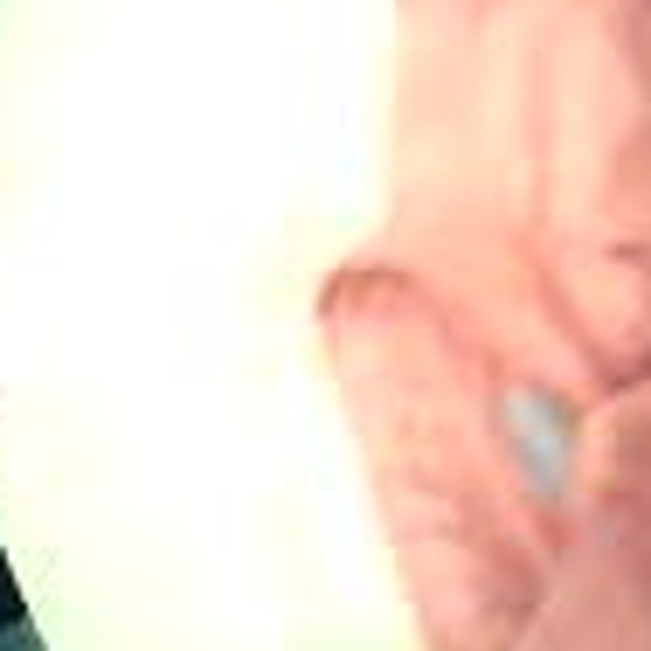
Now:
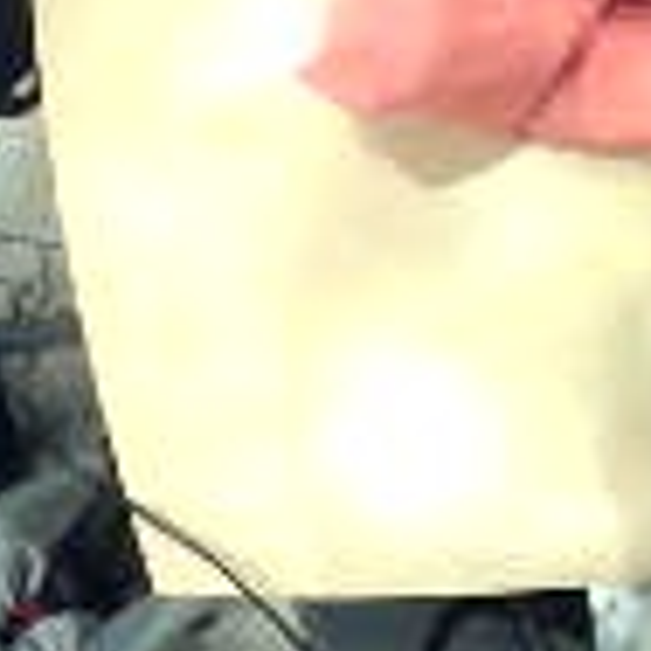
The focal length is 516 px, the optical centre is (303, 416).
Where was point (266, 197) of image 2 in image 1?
[230, 648]
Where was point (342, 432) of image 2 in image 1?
out of view
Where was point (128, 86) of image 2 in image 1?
[35, 441]
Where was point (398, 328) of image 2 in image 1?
out of view
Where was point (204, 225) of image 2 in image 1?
[164, 648]
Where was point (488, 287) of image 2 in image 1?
out of view
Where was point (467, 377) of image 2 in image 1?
out of view
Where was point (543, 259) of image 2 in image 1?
out of view
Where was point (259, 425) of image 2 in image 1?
out of view
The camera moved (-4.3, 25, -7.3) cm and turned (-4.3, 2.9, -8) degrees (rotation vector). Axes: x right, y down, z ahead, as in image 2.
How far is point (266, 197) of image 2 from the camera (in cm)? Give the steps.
In image 1: (230, 648)
Lens distortion: too large to triangulate
Estimated depth ≈ 34.1 cm
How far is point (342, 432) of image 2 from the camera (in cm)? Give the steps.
In image 1: out of view, so can't triangulate
Estimated depth ≈ 34.6 cm
